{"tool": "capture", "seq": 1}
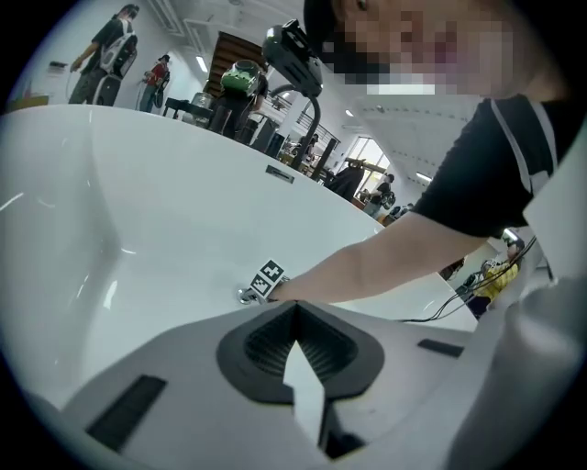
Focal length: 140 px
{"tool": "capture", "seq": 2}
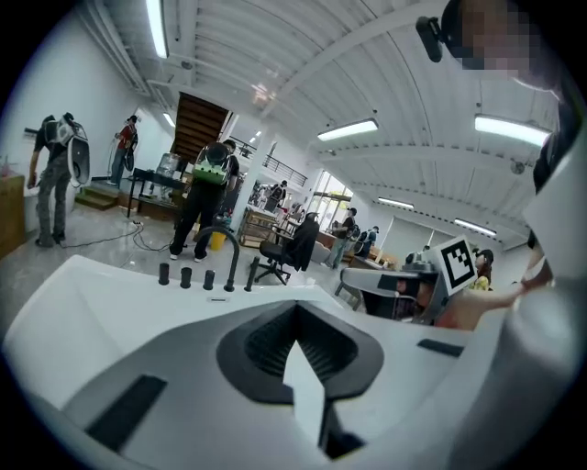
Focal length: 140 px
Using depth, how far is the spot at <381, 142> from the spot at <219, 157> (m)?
~2.43 m
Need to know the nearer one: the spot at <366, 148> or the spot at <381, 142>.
The spot at <381, 142>
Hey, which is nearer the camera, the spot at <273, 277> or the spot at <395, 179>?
The spot at <273, 277>
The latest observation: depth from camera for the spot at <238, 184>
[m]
~2.81 m
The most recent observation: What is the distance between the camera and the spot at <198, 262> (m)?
~1.40 m
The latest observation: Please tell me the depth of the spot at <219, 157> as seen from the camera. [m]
~1.02 m
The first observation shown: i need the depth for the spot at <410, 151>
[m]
~2.59 m
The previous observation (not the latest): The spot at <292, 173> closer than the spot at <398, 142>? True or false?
True
